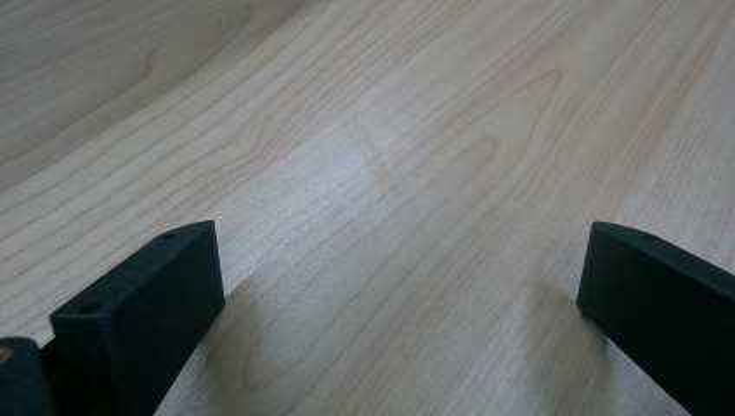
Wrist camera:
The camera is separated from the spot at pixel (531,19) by 8 in.
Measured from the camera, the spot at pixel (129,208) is 6 in away.
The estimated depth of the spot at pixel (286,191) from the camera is 6 in.
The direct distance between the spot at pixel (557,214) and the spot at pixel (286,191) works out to 4 in.
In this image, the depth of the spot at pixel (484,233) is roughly 5 in.
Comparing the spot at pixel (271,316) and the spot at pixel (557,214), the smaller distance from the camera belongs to the spot at pixel (271,316).
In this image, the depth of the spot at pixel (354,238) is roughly 5 in.
